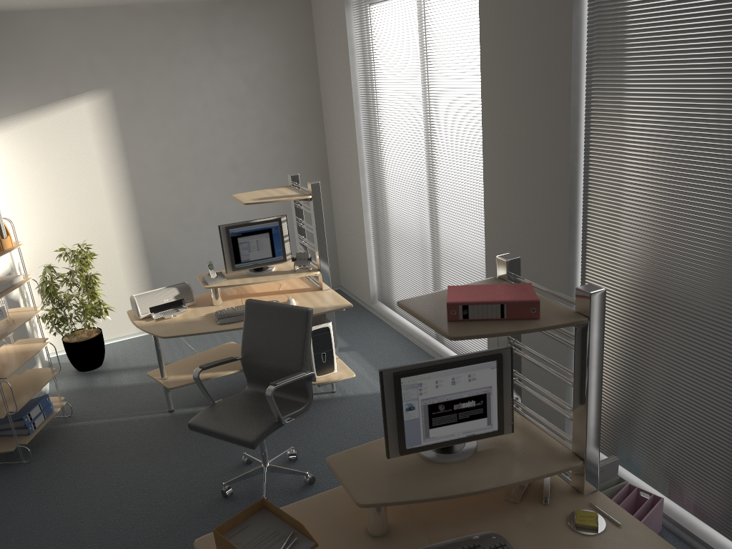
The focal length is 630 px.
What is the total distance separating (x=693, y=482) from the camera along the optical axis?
123 inches

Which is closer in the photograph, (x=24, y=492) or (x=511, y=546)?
(x=511, y=546)

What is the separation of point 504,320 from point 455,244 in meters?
2.53

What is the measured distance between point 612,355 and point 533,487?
124 centimetres

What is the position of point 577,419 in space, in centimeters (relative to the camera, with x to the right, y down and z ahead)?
(79, 54, 237)

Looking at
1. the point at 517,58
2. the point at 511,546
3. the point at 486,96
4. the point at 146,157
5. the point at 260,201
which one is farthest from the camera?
the point at 146,157

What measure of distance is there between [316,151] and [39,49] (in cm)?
260

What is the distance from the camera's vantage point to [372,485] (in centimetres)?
235

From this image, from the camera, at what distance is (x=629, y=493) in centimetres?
330

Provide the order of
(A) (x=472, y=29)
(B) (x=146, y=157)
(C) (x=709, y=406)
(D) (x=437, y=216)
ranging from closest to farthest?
(C) (x=709, y=406), (A) (x=472, y=29), (D) (x=437, y=216), (B) (x=146, y=157)

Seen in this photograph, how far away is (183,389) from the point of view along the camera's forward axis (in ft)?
16.7

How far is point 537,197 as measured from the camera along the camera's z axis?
3.64 metres

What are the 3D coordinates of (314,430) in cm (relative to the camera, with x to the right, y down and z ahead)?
(-35, 107, 436)

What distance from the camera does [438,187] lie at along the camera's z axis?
4765 mm

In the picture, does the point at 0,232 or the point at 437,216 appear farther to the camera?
the point at 437,216

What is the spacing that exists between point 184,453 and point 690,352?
3125 mm

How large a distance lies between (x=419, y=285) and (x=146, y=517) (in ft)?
9.20

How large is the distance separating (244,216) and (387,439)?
4.36 m

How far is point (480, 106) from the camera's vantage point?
4.08 m

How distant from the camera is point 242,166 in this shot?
6.24 meters

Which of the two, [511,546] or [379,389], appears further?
[379,389]

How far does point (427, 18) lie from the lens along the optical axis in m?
4.43

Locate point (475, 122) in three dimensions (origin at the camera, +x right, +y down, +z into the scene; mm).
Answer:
(720, -996, 4158)
